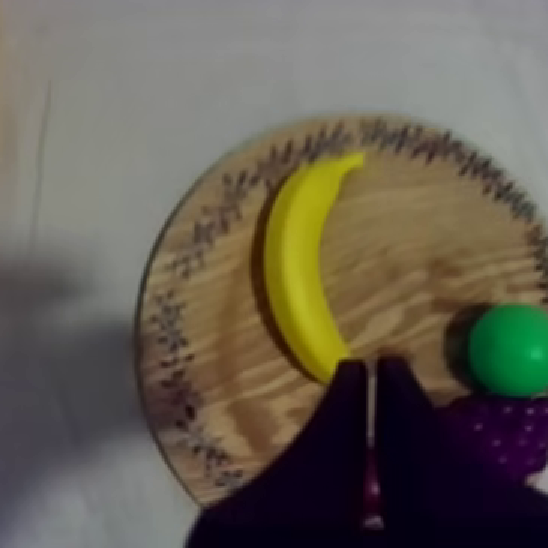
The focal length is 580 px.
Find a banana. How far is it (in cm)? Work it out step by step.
Location: (308, 192)
Opposite edges: (301, 362), (317, 163)
Span in the image = sqrt((317 - 301)**2 + (362 - 163)**2) = 200 px
Physical span ~ 12.6 cm
Distance = focal length * physical span / span in the image = 580 * 12.6 / 200 = 36.5 cm
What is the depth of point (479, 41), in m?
0.472
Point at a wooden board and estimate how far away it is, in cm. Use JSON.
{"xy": [439, 245], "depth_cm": 42.1}
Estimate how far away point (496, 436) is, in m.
0.374
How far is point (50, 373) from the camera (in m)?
0.321
